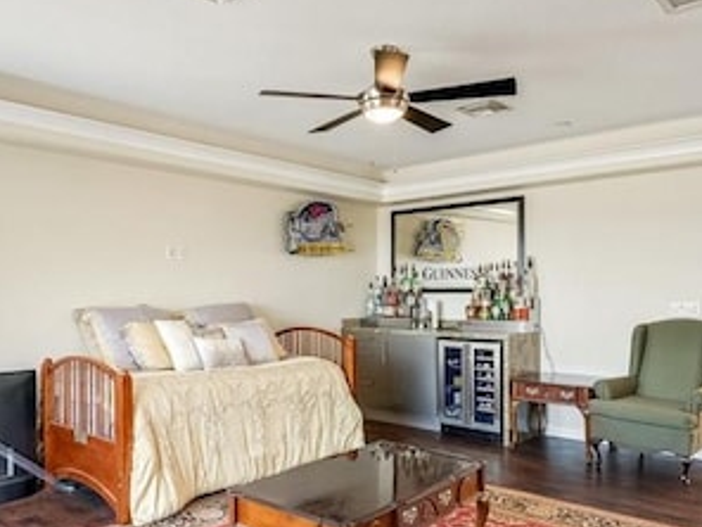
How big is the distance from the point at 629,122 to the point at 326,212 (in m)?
2.64

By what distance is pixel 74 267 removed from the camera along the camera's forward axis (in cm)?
429

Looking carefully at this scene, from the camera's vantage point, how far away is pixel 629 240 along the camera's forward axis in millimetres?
5387

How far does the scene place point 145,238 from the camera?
187 inches

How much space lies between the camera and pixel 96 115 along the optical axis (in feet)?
13.8

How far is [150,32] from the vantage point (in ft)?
9.95

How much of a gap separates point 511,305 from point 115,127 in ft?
12.4

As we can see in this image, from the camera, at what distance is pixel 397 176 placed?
259 inches

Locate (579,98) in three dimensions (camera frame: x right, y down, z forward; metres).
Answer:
(1.45, -1.05, 4.21)

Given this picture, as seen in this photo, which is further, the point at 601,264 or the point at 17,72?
the point at 601,264

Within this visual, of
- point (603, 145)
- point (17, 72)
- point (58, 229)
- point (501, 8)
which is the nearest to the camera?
point (501, 8)

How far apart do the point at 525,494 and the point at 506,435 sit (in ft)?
4.11

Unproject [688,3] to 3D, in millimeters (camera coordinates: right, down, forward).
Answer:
(1456, -1127, 2908)

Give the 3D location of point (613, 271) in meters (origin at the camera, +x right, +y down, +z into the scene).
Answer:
(2.16, 0.08, 5.45)

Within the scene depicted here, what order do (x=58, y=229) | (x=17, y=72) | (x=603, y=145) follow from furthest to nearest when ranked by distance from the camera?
(x=603, y=145), (x=58, y=229), (x=17, y=72)

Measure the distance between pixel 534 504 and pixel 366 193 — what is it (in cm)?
354

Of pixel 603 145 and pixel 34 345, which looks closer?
pixel 34 345

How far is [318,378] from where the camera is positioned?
14.8 ft

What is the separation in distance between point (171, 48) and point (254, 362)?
7.67 ft

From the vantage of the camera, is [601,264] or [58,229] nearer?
[58,229]

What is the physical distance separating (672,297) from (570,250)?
89 cm

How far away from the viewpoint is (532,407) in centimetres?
554

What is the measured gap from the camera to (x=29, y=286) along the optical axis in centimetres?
403
